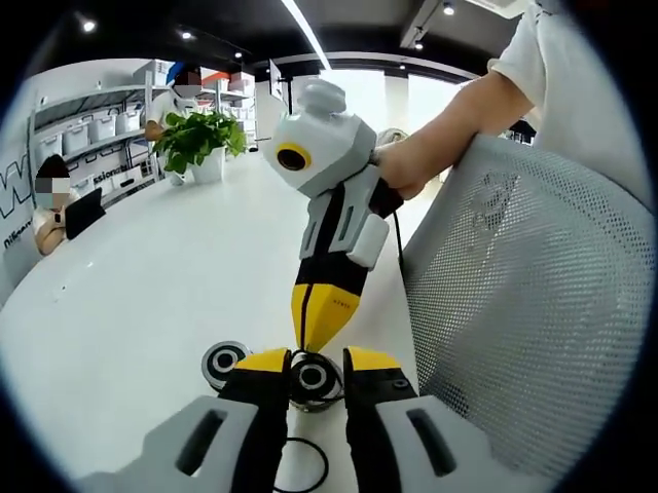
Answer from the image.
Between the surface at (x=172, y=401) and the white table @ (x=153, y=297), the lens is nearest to the surface at (x=172, y=401).
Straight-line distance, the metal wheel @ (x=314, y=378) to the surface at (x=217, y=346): 7.9 cm.
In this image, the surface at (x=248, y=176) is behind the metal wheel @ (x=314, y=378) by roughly 60.4 cm.
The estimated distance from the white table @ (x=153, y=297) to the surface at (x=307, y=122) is 26.2 cm.
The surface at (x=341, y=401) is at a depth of 12.7 cm.
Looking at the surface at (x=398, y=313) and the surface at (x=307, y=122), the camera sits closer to the surface at (x=307, y=122).
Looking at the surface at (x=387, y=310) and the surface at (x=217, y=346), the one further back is the surface at (x=387, y=310).
